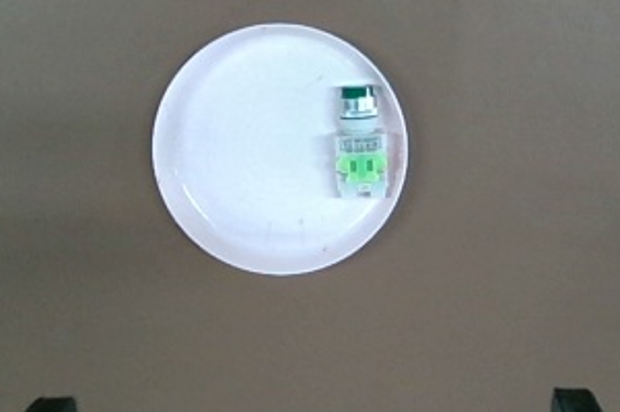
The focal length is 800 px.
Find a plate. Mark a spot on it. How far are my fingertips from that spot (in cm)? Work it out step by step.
Where the fingertips would meet: at (321, 409), depth: about 16.4 cm
Plate: at (248, 110), depth: about 59.3 cm
Ahead = object depth - fingertip depth = 59.3 - 16.4 = 42.9 cm
Right of the fingertips: about -8.1 cm
Down from the fingertips: about -6.0 cm
Distance = sqrt(ahead^2 + right^2 + down^2) = sqrt(42.9^2 + (-8.1)^2 + (-6.0)^2) = 44.1 cm
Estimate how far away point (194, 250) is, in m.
0.605
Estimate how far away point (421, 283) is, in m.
0.611
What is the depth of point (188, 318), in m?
0.611
